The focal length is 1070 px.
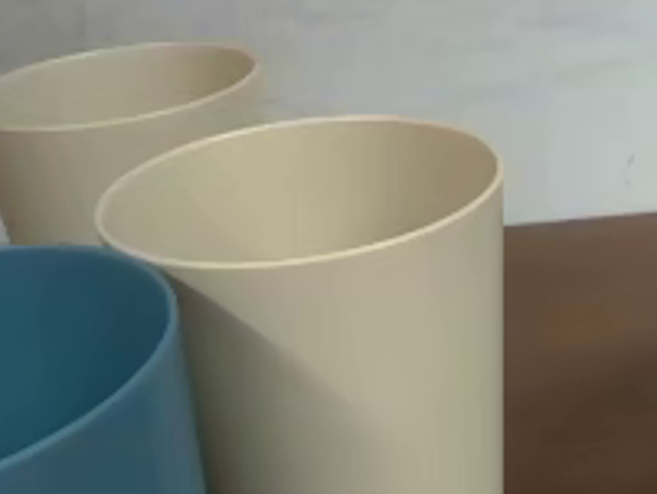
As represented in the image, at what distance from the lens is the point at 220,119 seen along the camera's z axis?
1.017 ft

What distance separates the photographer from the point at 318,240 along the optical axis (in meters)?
0.28

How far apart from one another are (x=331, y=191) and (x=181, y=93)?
0.352 ft

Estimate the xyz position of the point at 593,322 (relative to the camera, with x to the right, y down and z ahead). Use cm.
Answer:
(13.0, 3.7, 50.7)

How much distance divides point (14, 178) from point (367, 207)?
0.11 meters

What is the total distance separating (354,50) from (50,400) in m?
0.40

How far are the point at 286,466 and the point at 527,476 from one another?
0.20 m

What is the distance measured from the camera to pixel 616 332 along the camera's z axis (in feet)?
1.63

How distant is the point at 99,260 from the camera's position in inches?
8.55

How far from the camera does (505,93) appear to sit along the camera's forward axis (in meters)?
0.60

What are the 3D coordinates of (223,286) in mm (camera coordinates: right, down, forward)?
(-19, 8, 205)

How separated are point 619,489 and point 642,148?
28.1 centimetres

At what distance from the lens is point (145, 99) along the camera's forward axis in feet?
1.22

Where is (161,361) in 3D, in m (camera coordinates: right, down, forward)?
(-0.026, 0.019, 0.174)

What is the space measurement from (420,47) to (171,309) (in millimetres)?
432

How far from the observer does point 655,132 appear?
60.9cm

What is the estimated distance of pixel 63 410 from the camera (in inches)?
9.24

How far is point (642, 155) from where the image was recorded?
615 mm
